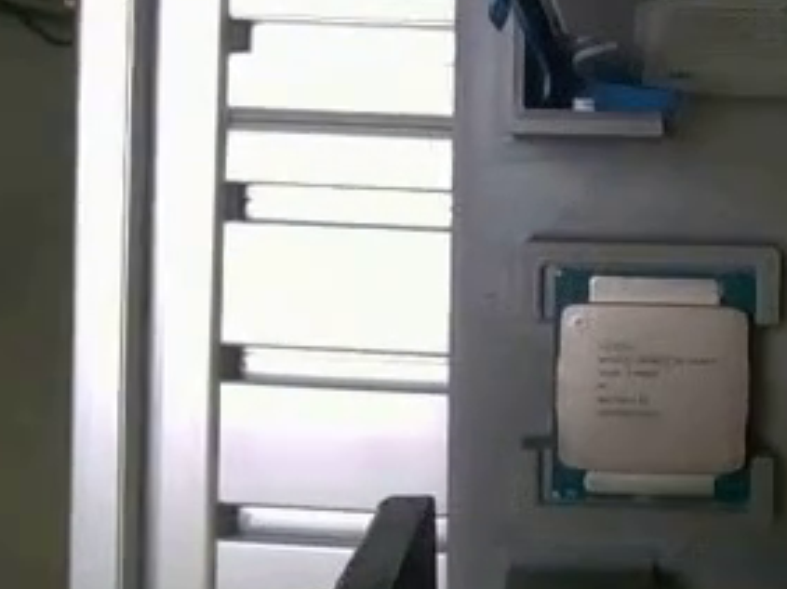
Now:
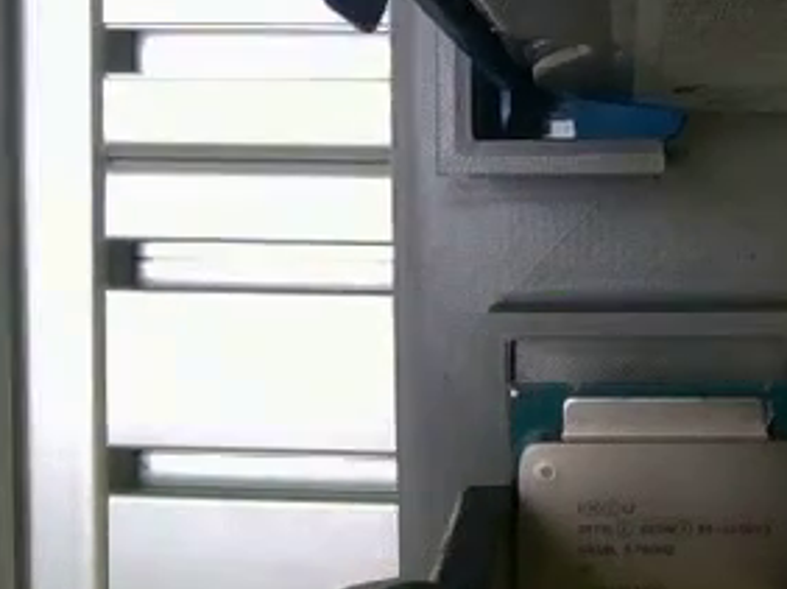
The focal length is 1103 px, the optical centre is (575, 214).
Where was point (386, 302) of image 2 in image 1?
[445, 236]
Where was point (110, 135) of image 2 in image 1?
[232, 101]
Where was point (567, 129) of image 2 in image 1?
[588, 105]
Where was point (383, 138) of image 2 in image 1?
[448, 109]
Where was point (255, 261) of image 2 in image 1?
[342, 202]
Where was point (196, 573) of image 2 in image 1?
[285, 446]
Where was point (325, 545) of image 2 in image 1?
[389, 425]
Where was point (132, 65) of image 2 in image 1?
[247, 47]
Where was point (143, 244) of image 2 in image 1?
[251, 187]
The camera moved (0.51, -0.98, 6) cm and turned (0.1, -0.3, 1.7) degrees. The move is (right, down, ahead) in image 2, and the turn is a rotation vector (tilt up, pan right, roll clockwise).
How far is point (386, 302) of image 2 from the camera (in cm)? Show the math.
Match in image 1: (445, 236)
Lens distortion: small
Without the rotation = (445, 236) rotated by (-0.1, 0.3, -1.7) degrees = (452, 242)
Disparity in x = 452 - 386 = 66 px
Pixels from centre = 452 - 575 = -123 px
Depth = (focal length × move right - pixels from centre × move ahead) / disparity = (1103 × 0.51 - (-123) × 6) / 66 = (562.53 - (-738)) / 66 = 1300.53 / 66 = 19.7 cm
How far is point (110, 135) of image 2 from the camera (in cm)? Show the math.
Match in image 1: (232, 101)
Lens distortion: small
Without the rotation = (232, 101) rotated by (-0.1, 0.3, -1.7) degrees = (235, 113)
Disparity in x = 235 - 110 = 125 px
Pixels from centre = 235 - 575 = -340 px
Depth = (focal length × move right - pixels from centre × move ahead) / disparity = (1103 × 0.51 - (-340) × 6) / 125 = (562.53 - (-2040)) / 125 = 2602.53 / 125 = 20.8 cm
